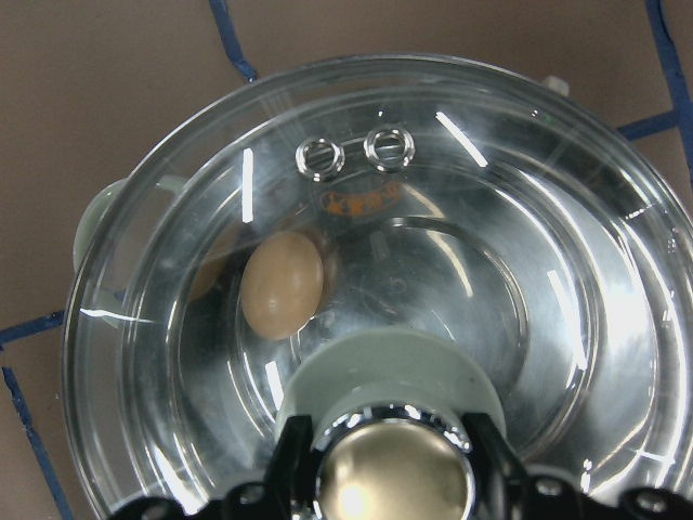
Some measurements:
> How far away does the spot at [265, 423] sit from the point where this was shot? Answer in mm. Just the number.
235
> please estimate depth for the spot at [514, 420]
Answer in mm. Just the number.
241
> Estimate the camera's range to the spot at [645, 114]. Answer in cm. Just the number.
29.2
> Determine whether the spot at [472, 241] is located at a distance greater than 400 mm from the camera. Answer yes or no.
No
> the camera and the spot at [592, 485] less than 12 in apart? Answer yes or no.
Yes
